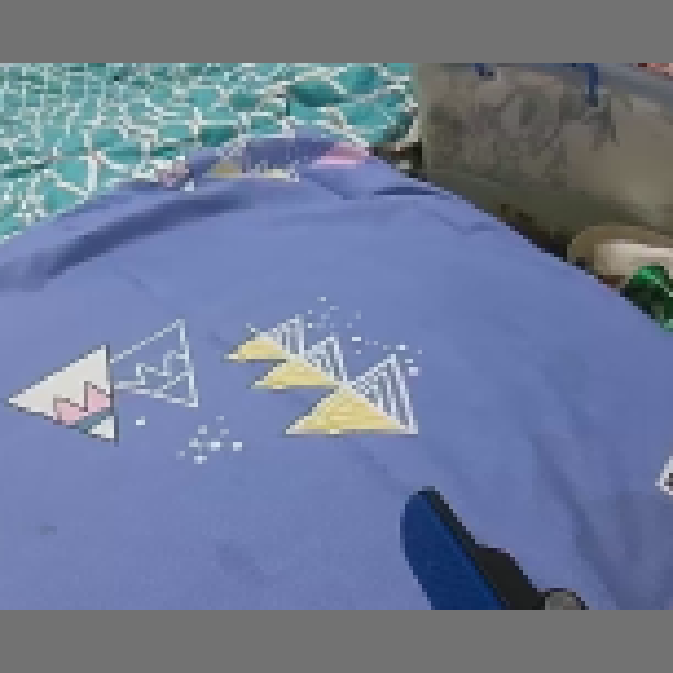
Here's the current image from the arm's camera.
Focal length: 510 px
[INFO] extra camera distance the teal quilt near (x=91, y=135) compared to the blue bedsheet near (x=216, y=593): 715 mm.
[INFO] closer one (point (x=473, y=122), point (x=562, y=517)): Point (x=562, y=517).
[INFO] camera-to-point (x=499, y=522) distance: 244 mm.
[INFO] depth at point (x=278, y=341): 365 mm.
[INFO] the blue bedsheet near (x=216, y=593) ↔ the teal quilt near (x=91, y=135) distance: 1009 mm.
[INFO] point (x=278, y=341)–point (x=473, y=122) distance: 444 mm.
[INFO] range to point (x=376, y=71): 857 mm.
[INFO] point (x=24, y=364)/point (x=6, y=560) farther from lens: Point (x=24, y=364).
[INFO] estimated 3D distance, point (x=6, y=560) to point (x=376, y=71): 923 mm.
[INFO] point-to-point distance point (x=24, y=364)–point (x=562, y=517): 399 mm.
